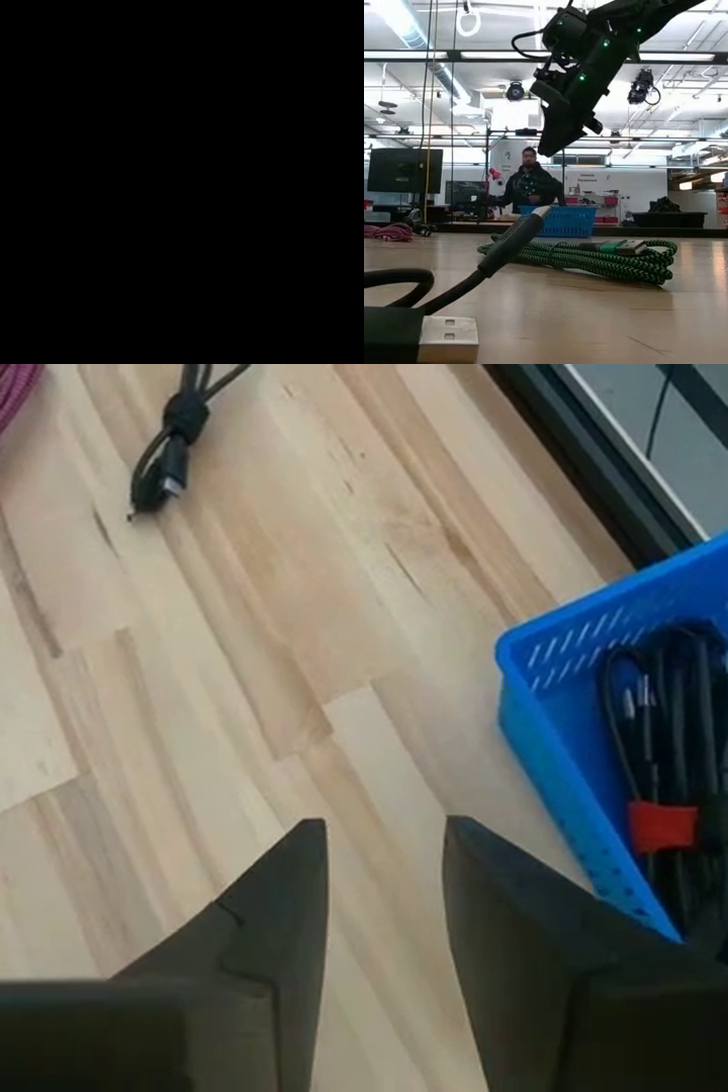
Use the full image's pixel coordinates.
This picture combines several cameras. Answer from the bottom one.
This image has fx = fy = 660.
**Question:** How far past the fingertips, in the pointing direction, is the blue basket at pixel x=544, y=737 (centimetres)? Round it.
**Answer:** Estimated 10 cm.

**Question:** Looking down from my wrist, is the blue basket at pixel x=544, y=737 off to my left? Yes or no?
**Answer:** No

